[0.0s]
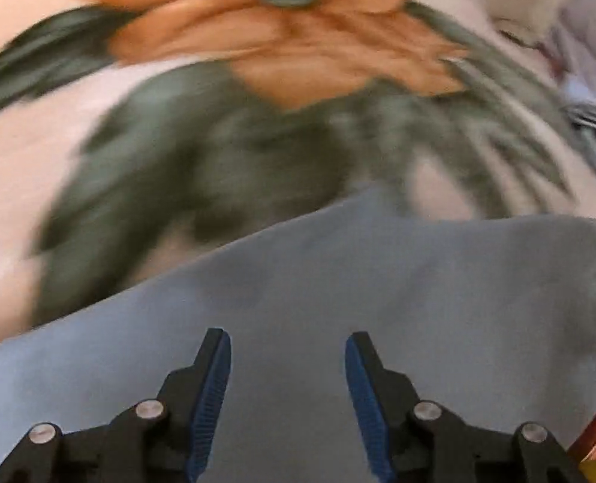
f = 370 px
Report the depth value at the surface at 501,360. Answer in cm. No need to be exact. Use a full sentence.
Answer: The surface at 501,360 is at a depth of 18cm.
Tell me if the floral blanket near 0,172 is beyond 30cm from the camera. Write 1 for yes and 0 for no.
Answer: 0
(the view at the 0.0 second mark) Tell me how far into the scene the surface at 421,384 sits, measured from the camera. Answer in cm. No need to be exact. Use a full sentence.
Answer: The distance between the camera and the surface at 421,384 comes out to 16cm.
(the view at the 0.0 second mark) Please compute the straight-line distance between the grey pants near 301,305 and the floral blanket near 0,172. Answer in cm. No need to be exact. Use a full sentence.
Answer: The segment joining the grey pants near 301,305 and the floral blanket near 0,172 has a length of 20cm.
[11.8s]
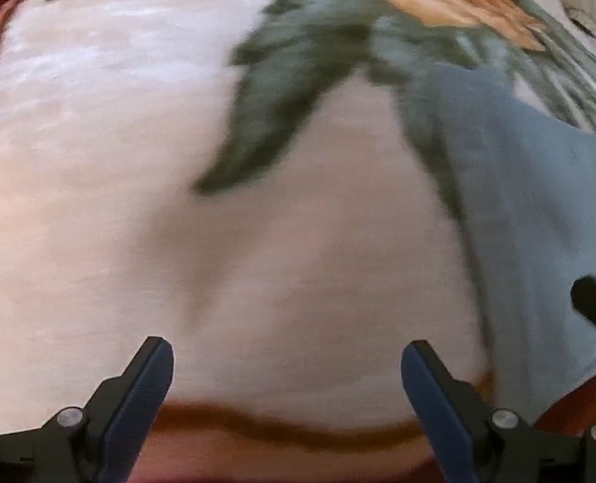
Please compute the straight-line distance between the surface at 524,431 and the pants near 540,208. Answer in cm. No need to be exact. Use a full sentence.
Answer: The surface at 524,431 and the pants near 540,208 are 18cm apart.
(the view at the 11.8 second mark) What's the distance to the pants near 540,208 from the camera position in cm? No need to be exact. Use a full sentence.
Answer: The pants near 540,208 appear at a camera distance of 20cm.
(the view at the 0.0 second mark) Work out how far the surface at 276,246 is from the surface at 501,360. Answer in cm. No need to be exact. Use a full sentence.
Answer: In the real scene, the surface at 276,246 and the surface at 501,360 are separated by 15cm, point to point.
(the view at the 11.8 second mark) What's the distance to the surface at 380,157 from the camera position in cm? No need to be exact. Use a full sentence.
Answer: Looking through the camera, the surface at 380,157 is about 19cm away.
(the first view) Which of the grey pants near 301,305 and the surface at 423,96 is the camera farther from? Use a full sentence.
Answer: As for the grey pants near 301,305 and the surface at 423,96, the farther away is the surface at 423,96.
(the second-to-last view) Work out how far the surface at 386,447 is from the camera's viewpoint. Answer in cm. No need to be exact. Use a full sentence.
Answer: Seen from the camera, the surface at 386,447 lies at a depth of 7cm.
